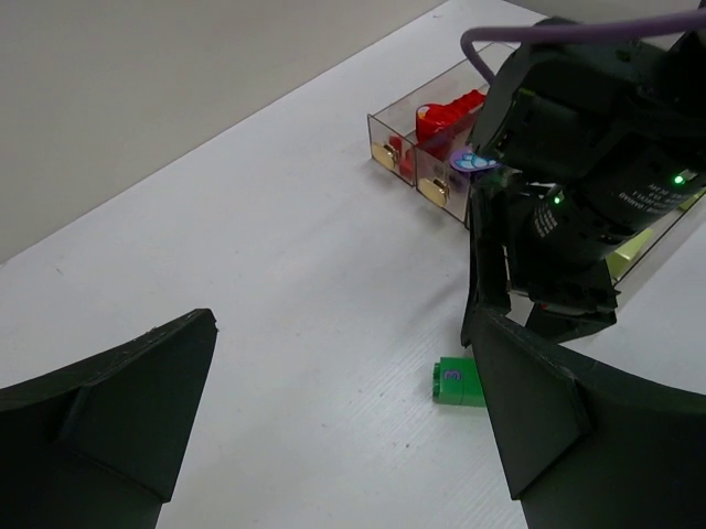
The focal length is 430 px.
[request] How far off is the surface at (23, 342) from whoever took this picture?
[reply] 45.7 cm.
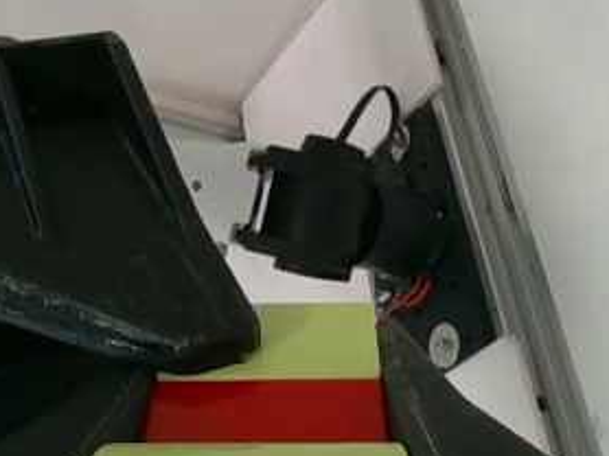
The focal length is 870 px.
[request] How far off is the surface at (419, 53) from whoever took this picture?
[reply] 67.2 cm.
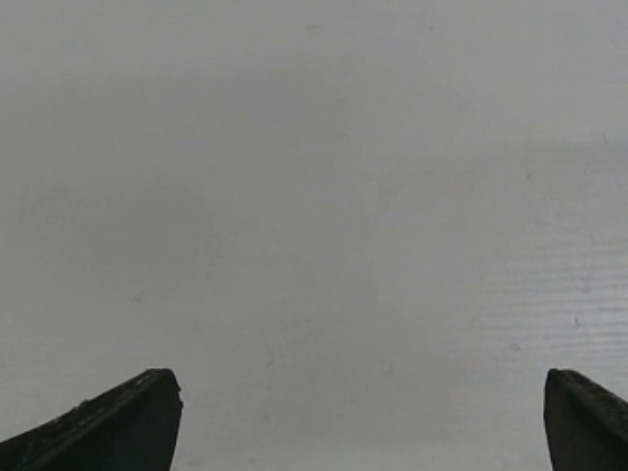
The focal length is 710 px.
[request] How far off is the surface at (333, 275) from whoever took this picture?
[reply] 28.0 cm.
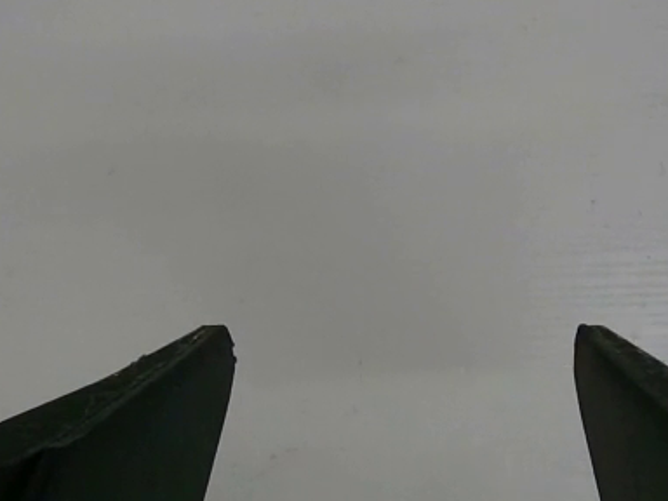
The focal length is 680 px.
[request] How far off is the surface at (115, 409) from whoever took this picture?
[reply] 10.1 cm.
